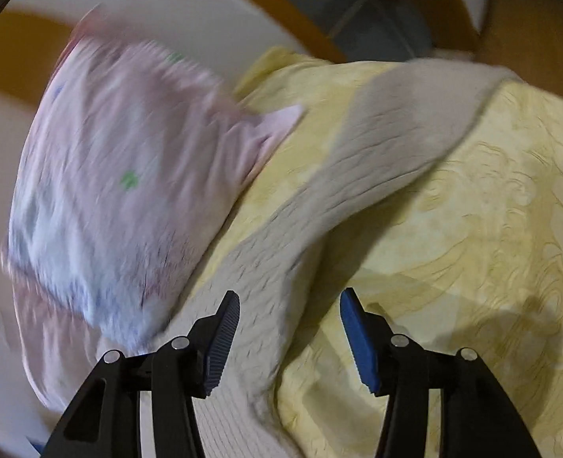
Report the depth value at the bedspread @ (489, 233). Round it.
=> 9 centimeters
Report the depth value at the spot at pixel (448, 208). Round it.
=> 11 centimeters
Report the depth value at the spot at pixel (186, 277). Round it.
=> 27 centimeters
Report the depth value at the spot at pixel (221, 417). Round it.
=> 18 centimeters
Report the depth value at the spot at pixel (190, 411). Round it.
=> 5 centimeters
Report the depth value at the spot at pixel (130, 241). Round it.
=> 23 centimeters
